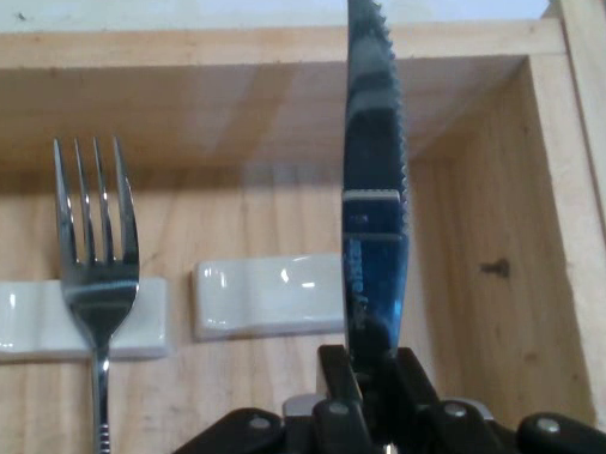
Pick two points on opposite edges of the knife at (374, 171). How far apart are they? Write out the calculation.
Actual size ~ 1.4 cm
Endpoints: (344, 172), (406, 170)
Size in the image = sqrt((406 - 344)**2 + (172 - 170)**2) = 62 px
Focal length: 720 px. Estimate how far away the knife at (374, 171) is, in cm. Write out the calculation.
Distance = focal length * actual size / size in the image = 720 * 1.4 / 62 = 16.3 cm
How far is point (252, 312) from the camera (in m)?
0.308
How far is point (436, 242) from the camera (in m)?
0.335
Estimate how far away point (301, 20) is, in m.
0.382
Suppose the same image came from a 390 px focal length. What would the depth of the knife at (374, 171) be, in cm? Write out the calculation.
Distance = focal length * actual size / size in the image = 390 * 1.4 / 62 = 8.8 cm
